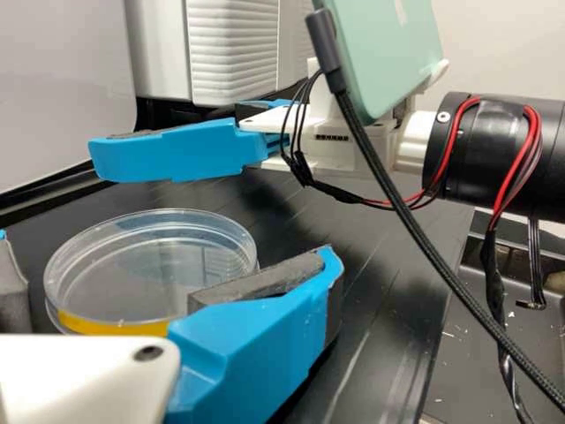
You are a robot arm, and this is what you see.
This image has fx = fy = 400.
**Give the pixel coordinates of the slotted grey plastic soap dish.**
I can't spot any slotted grey plastic soap dish.

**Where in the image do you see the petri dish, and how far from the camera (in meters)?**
(151, 256), 0.180 metres

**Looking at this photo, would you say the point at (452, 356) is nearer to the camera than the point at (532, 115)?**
Nope.

